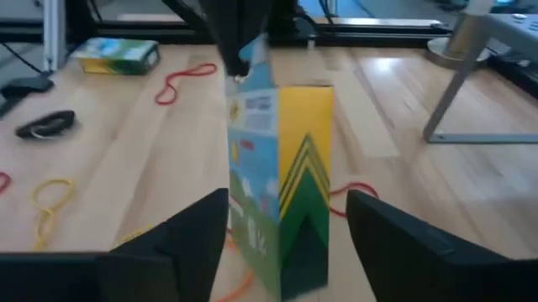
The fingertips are 0.11m off the table.
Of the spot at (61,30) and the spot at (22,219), the spot at (22,219) is lower.
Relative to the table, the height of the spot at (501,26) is 0.13m.
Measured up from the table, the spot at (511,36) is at 0.13m.
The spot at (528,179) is 0.00m above the table.
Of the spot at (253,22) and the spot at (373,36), the spot at (373,36) is lower.
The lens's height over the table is 0.20m.
